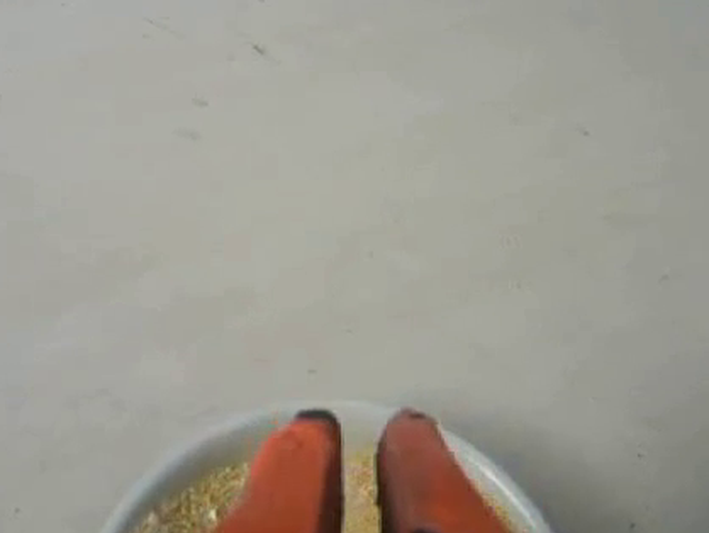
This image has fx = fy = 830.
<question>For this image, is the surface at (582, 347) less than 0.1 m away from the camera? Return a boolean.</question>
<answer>False</answer>
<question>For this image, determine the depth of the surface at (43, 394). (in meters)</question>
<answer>Depth: 0.292 m.</answer>
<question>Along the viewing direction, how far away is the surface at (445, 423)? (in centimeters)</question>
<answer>Around 30.9 cm.</answer>
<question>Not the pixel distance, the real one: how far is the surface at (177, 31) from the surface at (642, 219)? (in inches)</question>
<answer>Around 10.2 in.</answer>
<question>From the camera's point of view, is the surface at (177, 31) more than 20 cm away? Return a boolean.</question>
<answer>True</answer>
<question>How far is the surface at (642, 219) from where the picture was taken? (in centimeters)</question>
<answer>Looks like 40.1 cm.</answer>
